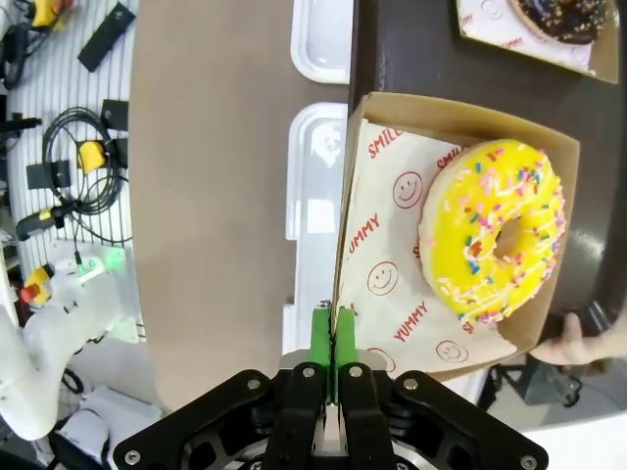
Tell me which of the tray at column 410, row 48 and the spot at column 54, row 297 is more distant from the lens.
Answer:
The spot at column 54, row 297.
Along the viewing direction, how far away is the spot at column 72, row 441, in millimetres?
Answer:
1349 millimetres.
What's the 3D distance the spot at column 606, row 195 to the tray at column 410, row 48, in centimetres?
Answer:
21.0 centimetres.
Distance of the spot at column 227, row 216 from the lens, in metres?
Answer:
0.495 metres.
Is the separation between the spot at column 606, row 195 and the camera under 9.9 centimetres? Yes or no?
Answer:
No.
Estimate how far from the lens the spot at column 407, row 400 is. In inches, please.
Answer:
3.6 inches.
